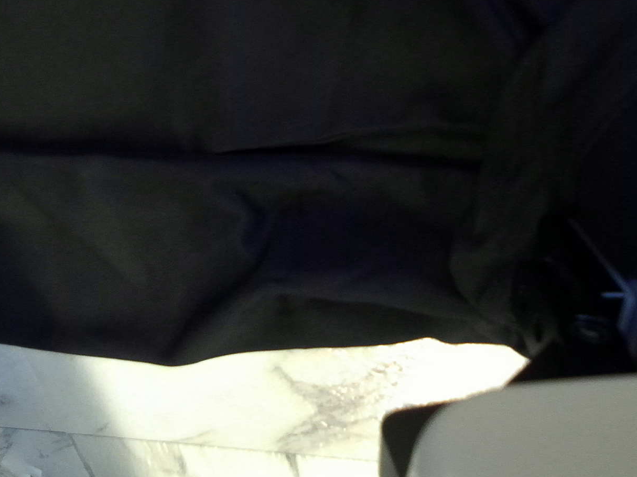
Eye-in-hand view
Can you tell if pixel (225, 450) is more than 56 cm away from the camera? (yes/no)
no

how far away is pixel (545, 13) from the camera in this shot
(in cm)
14.9 cm

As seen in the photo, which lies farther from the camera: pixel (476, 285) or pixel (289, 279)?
pixel (289, 279)

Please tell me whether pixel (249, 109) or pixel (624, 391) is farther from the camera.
pixel (249, 109)

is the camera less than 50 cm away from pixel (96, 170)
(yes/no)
yes

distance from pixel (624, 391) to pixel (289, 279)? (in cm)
14.6 cm

